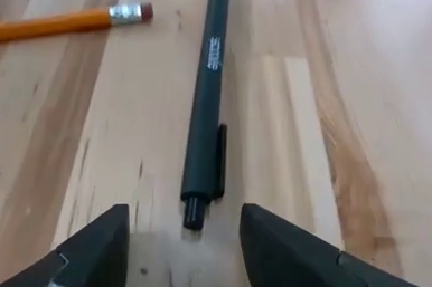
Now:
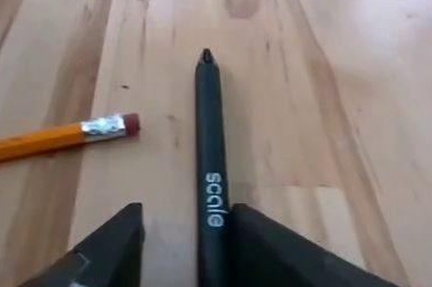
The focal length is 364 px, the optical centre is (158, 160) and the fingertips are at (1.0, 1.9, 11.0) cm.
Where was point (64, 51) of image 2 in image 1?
out of view
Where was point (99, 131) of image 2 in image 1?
[121, 15]
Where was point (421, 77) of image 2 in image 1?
out of view
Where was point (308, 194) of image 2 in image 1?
[279, 62]
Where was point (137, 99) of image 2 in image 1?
[151, 0]
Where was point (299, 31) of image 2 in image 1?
out of view
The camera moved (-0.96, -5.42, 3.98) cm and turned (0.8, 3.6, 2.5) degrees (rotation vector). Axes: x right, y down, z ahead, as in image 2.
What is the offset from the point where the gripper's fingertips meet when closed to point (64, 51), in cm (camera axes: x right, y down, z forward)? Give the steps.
Match in image 1: out of view, so can't triangulate
Estimated depth ≈ 15.9 cm
Right of the camera = (x - centre x) * depth / focal length = (64 - 158) * 15.9 / 364 = -4.1 cm
Down from the camera = (y - centre y) * depth / focal length = (51 - 160) * 15.9 / 364 = -4.8 cm
Offset = (right, down, depth) - fingertips = (-4.1, -4.8, 15.9) - (1.0, 1.9, 11.0) = (-5.1, -6.7, 4.9) cm
Between the fingers? no
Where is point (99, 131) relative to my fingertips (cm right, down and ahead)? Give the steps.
Match in image 1: (121, 15)
Lens distortion: small
Corrected for the turn = (121, 15) rotated by (-0.8, -3.6, -2.5) degrees = (92, 22)
Parallax in y = 22 - 131 = -109 px
Pixels from centre = 22 - 160 = -138 px
Depth = (focal length * move down - pixels from centre * move ahead) / parallax = (364 * (-5.42) - (-138) * 3.98) / (-109) = (-1972.88 - (-549.24)) / (-109) = -1423.64 / (-109) = 13.1 cm
Right of the camera = (x - centre x) * depth / focal length = (99 - 158) * 13.1 / 364 = -2.1 cm
Down from the camera = (y - centre y) * depth / focal length = (131 - 160) * 13.1 / 364 = -1.0 cm
Offset = (right, down, depth) - fingertips = (-2.1, -1.0, 13.1) - (1.0, 1.9, 11.0) = (-3.1, -2.9, 2.1) cm
Between the fingers? no
